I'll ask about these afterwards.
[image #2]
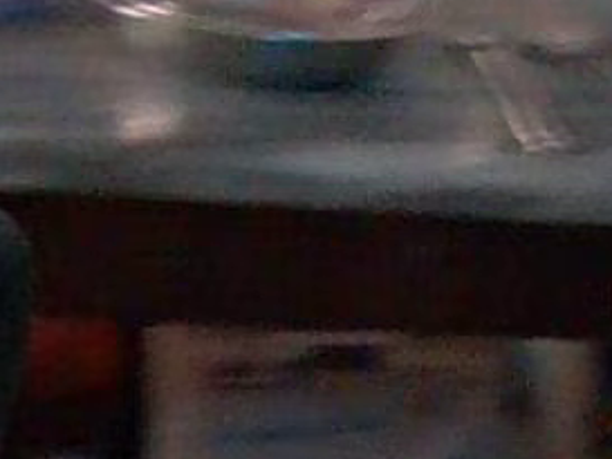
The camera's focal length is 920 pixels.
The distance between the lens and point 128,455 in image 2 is 102.1 cm.
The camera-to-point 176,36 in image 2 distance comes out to 38.0 cm.
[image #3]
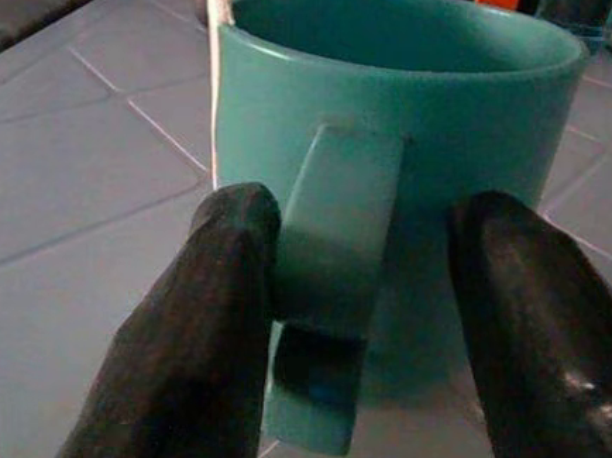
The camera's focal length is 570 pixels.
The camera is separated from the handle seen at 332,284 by 8.0 cm.
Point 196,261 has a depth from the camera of 7.3 cm.
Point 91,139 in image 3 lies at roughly 26.7 cm from the camera.
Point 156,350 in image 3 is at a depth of 6.2 cm.
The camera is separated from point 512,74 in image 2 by 43.7 cm.
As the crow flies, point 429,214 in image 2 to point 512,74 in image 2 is 12.2 cm.
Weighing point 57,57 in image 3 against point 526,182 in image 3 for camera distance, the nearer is point 526,182 in image 3.
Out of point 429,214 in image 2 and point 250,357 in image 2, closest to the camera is point 429,214 in image 2.
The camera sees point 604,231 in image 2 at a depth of 36.1 cm.
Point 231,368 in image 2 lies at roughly 93.6 cm from the camera.
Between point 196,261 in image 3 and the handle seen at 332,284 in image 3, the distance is 1.9 cm.
